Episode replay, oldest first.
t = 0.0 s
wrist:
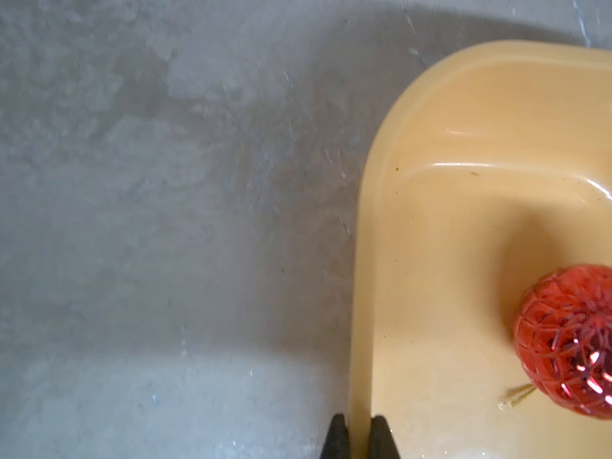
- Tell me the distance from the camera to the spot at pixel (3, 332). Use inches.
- 6.0 inches.
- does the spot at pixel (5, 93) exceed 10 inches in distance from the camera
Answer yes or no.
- No.
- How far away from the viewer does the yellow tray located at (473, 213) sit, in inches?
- 5.8 inches.
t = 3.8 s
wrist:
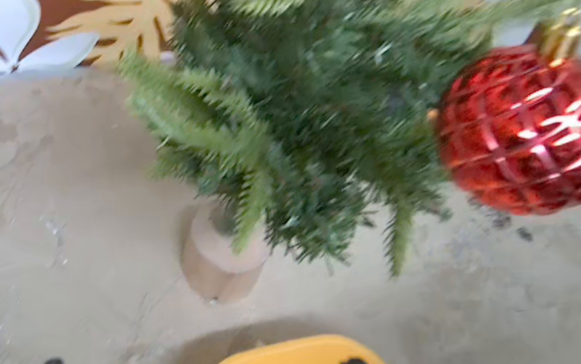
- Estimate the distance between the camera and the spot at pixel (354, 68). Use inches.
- 11.1 inches.
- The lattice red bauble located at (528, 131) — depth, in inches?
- 6.8 inches.
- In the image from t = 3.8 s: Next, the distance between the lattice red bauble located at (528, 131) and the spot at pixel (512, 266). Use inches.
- 19.6 inches.
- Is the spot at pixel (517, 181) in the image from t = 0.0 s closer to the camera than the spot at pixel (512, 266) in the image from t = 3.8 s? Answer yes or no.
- Yes.
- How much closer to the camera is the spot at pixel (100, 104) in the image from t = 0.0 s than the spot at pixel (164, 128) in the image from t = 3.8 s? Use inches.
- 2.9 inches.
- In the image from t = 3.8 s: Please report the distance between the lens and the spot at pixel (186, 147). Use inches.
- 10.5 inches.
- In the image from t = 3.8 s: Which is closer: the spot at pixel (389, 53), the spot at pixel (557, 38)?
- The spot at pixel (557, 38).
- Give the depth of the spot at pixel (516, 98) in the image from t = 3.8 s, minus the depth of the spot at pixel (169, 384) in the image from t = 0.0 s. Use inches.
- 0.9 inches.
